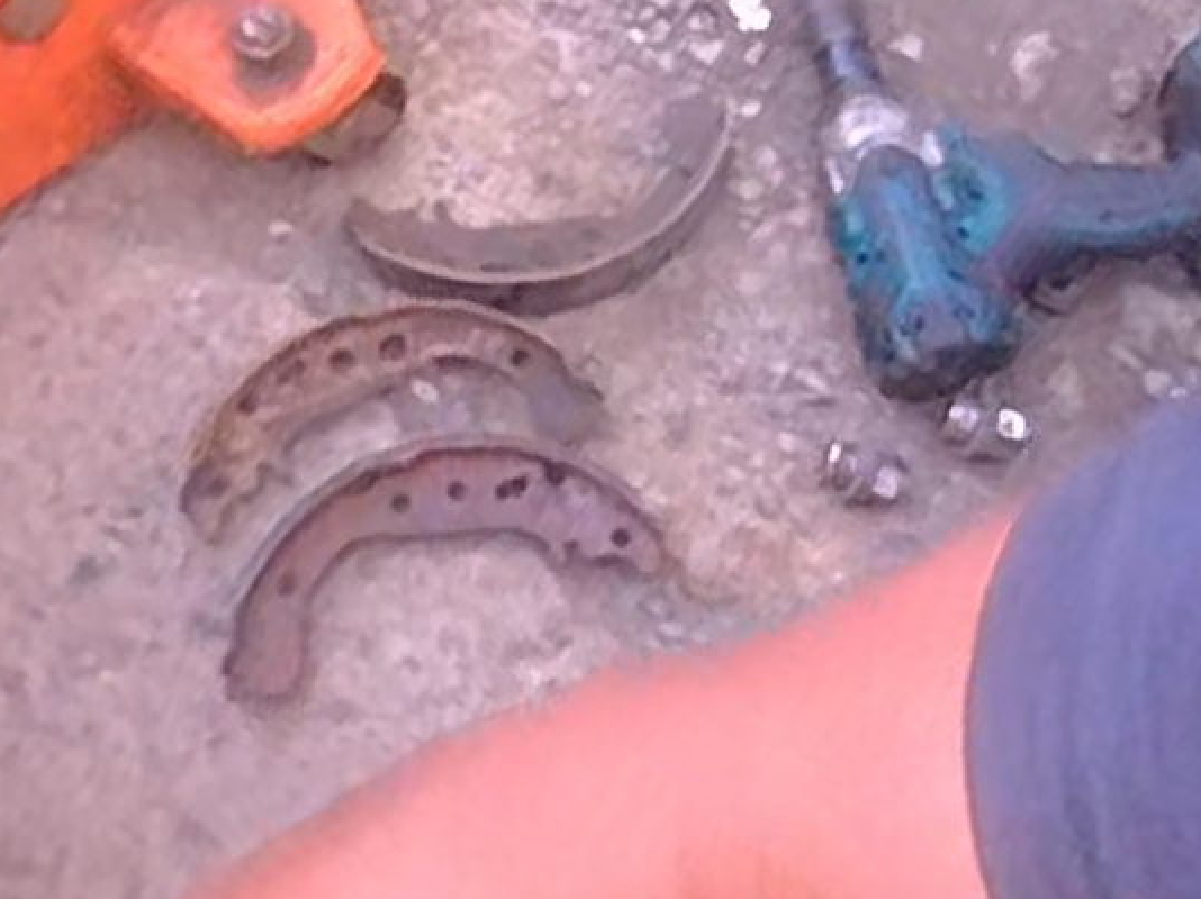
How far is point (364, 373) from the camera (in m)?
0.692
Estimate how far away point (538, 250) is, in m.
0.720
